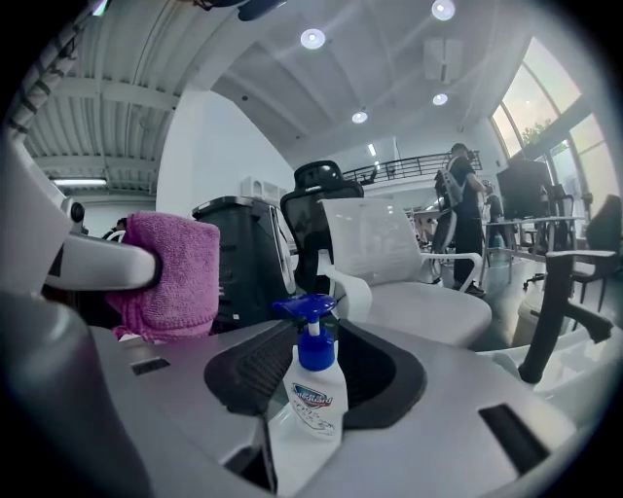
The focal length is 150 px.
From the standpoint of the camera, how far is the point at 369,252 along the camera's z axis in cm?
62.2

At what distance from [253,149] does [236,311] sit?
292.6 centimetres

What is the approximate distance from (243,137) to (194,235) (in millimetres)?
3262

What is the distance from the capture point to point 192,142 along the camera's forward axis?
0.855 meters

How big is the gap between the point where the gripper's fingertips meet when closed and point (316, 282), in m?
0.779

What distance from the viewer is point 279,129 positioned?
460.2 cm

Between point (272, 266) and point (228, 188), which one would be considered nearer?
point (272, 266)

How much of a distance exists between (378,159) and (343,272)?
640.7cm

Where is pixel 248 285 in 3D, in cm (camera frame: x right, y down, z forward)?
(-39.8, 22.6, 86.6)

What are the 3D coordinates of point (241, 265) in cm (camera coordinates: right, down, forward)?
(-43.4, 9.7, 85.6)

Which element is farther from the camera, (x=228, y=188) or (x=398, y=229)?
(x=228, y=188)

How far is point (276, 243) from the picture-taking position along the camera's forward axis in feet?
3.635

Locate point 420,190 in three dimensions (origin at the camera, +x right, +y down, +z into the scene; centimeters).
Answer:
(368.8, -203.3, 418.8)

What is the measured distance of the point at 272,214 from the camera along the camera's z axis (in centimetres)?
108.7

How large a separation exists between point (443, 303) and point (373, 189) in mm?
5278

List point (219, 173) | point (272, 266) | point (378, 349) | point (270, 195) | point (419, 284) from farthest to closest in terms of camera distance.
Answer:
1. point (270, 195)
2. point (219, 173)
3. point (272, 266)
4. point (419, 284)
5. point (378, 349)

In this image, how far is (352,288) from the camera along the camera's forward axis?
0.288m

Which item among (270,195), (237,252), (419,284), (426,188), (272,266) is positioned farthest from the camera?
(426,188)

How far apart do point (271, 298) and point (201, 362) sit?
101.6cm

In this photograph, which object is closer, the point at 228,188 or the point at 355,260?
the point at 355,260

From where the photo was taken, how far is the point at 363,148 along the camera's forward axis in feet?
16.507

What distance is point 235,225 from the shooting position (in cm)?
85.7

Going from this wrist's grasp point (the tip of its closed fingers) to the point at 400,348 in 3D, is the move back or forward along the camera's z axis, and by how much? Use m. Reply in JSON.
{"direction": "back", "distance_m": 0.051}

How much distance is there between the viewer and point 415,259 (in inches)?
24.88

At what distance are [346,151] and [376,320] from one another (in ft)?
21.509

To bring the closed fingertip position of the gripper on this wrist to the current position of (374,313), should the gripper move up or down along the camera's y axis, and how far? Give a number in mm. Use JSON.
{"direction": "down", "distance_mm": 145}

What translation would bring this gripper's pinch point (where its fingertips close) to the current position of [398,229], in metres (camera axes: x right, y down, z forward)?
(0.433, -0.154, 0.557)
